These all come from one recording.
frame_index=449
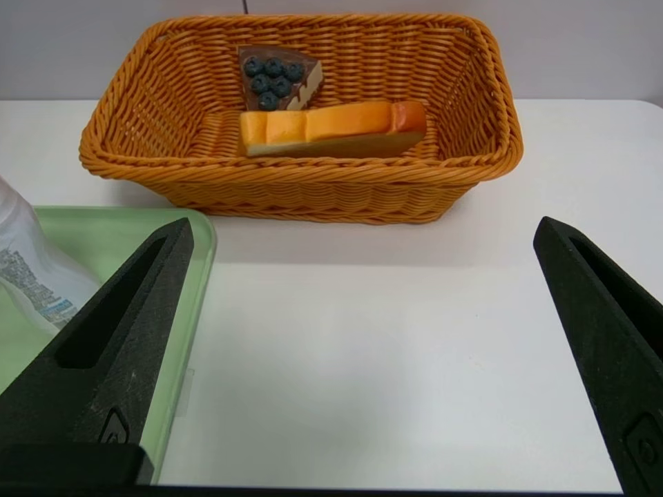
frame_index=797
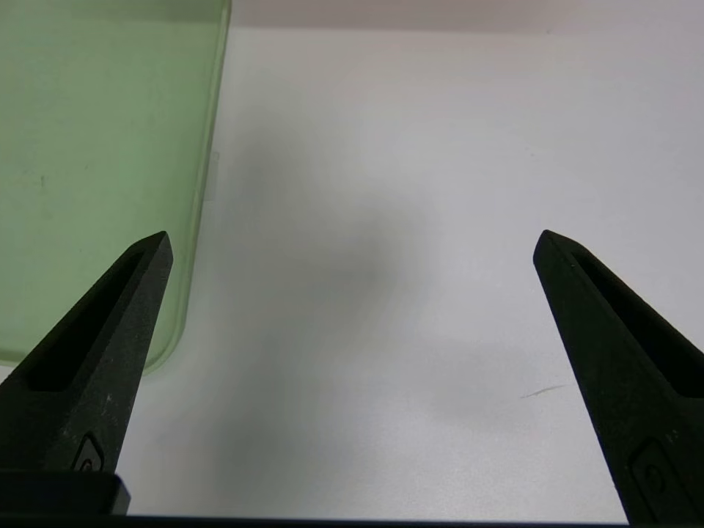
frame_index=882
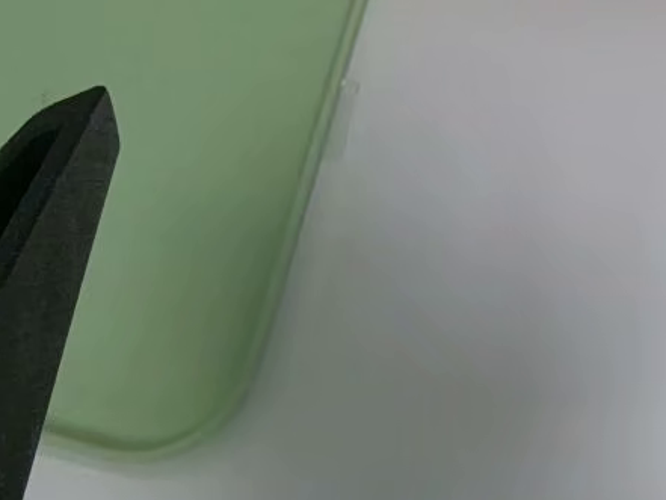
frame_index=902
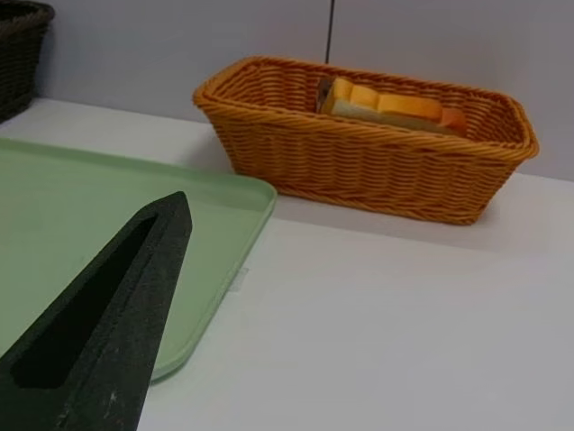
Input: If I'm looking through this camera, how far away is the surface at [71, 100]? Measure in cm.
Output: approx. 72.9 centimeters
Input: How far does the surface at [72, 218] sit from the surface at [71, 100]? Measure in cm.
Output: approx. 30.7 centimeters
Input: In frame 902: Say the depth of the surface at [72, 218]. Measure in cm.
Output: approx. 46.9 centimeters
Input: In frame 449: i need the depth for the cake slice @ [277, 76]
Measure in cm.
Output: approx. 36.4 centimeters
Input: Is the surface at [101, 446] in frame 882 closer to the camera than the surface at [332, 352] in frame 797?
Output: no
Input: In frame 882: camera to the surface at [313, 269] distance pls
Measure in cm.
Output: approx. 31.8 centimeters
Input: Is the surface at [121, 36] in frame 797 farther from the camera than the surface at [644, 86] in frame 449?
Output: no
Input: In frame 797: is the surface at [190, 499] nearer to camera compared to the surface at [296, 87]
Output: yes
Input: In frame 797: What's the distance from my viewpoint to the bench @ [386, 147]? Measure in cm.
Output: approx. 28.5 centimeters
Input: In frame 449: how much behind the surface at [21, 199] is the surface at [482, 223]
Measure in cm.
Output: approx. 12.7 centimeters
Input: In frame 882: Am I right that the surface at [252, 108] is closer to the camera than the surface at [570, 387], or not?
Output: no
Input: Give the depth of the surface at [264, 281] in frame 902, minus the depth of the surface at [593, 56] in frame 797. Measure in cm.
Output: 11.7 centimeters
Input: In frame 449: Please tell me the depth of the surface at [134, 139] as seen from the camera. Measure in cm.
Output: approx. 34.5 centimeters
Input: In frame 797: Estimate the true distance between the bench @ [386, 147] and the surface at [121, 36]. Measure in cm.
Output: approx. 18.9 centimeters
